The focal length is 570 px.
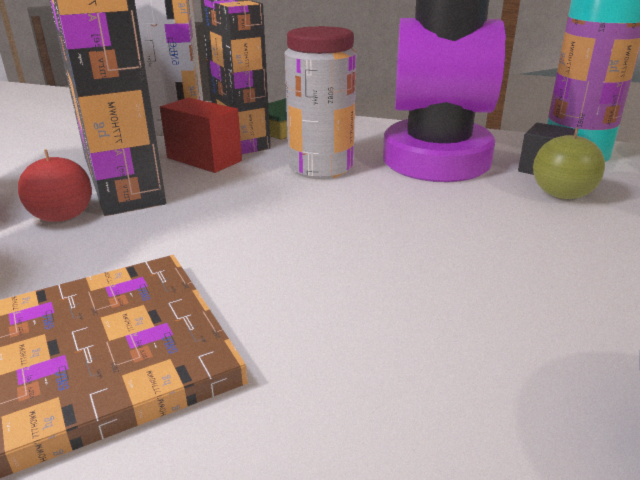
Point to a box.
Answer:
(201, 134)

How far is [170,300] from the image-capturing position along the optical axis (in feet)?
1.280

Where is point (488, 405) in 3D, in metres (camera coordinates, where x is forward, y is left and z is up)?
(0.325, -0.097, -0.095)

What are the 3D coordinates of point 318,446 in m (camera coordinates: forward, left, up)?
(0.300, 0.001, -0.109)

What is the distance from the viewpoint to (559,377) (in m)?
0.344

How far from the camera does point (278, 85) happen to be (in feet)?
12.099

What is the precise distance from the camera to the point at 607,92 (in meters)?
0.597

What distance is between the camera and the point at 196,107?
62.5 centimetres

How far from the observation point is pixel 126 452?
298 millimetres

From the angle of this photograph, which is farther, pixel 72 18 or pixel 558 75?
pixel 558 75

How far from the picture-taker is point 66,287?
40.5cm

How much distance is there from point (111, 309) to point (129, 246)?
11.3 cm

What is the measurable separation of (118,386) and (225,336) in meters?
0.069

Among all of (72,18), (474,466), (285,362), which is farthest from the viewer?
(72,18)

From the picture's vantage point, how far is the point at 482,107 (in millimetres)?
579

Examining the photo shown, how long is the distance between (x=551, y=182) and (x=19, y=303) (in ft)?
1.517

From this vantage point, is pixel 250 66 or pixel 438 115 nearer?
pixel 438 115

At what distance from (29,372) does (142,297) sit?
0.087 metres
